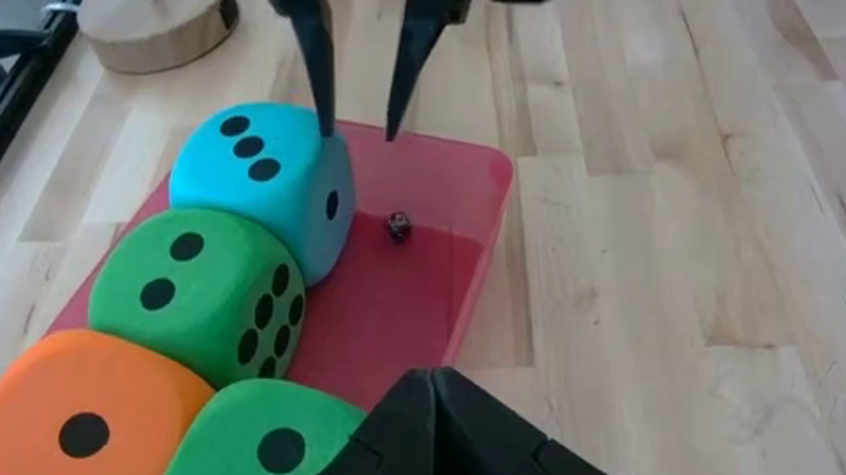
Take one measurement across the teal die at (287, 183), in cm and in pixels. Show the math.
Actual size ≈ 10.0 cm
Edges: (195, 131), (351, 220)
Size in pixels = √((351 − 195)² + (220 − 131)²) = 180 px
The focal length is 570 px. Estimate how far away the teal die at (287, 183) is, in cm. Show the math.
Distance from the camera = focal length × actual size / size in pixels = 570 × 10.0 / 180 = 31.7 cm
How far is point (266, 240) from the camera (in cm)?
27.6
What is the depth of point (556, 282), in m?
0.327
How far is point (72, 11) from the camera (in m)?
0.533
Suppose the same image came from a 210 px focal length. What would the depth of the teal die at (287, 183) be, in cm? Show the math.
Distance from the camera = focal length × actual size / size in pixels = 210 × 10.0 / 180 = 11.7 cm
